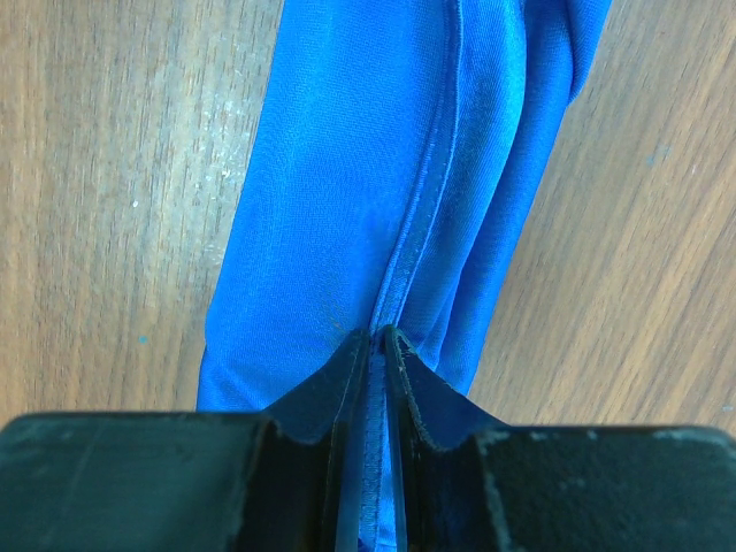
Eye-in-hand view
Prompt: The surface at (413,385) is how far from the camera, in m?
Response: Along the camera's viewing axis, the surface at (413,385) is 0.098 m out.

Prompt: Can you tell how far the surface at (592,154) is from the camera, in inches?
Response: The surface at (592,154) is at a depth of 5.4 in.

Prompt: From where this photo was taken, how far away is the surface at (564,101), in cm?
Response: In this image, the depth of the surface at (564,101) is roughly 12.7 cm.

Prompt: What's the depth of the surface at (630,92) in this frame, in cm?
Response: The depth of the surface at (630,92) is 13.1 cm.

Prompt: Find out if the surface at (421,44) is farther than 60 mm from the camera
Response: yes

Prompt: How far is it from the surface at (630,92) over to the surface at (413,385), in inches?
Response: From the surface at (630,92) to the surface at (413,385) it is 4.3 in.

